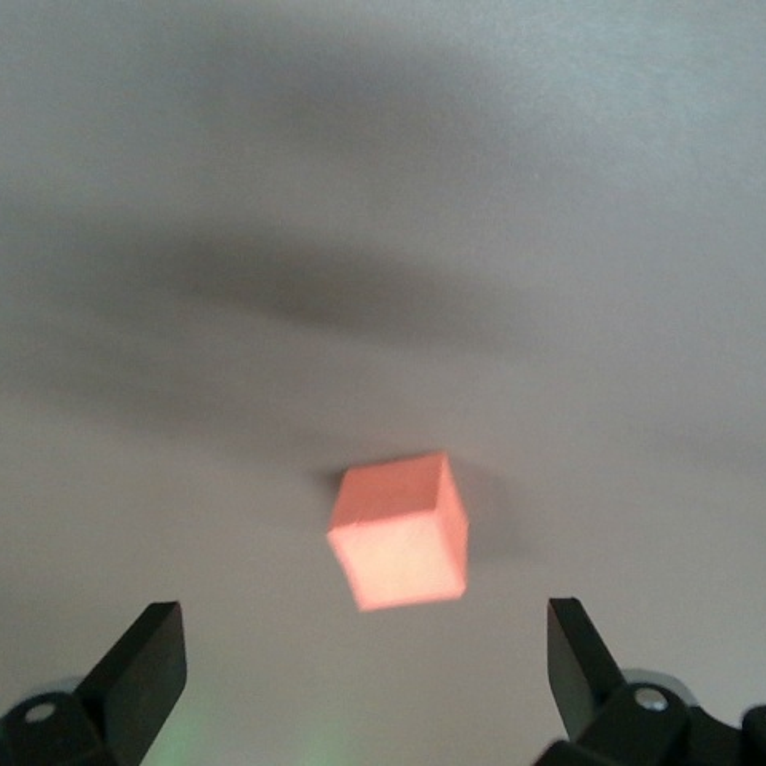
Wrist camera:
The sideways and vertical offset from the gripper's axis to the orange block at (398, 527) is 0.7 centimetres to the right and 3.5 centimetres down.
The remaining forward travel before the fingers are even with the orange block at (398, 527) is 16.3 centimetres.
